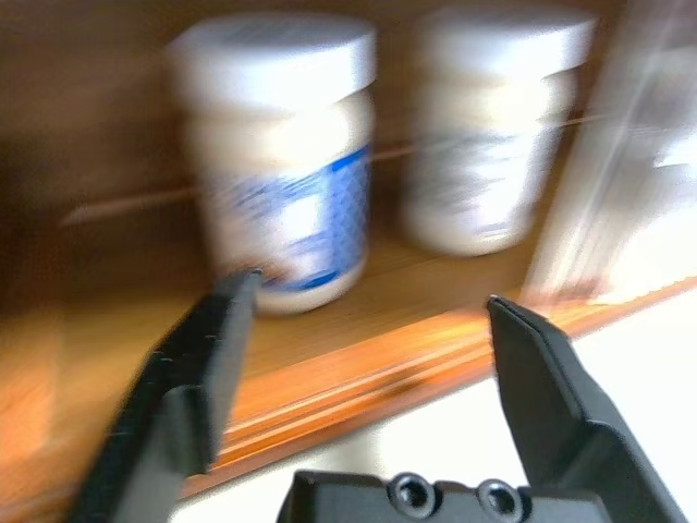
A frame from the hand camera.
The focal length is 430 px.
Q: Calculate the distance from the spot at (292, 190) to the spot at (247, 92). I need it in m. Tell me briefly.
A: 0.031 metres or so.
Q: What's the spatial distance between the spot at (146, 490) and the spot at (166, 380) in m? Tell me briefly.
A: The distance is about 0.016 metres.
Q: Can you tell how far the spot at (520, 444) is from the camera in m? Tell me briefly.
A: 0.092 metres or so.
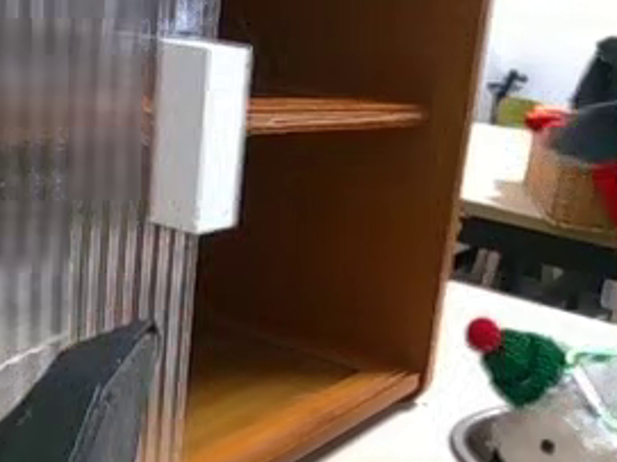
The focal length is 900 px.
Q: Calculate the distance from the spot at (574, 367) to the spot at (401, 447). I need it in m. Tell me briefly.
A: 0.146 metres or so.
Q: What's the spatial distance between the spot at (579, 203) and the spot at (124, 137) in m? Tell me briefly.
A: The distance is about 0.834 metres.
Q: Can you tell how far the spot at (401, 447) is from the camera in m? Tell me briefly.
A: 0.463 metres or so.
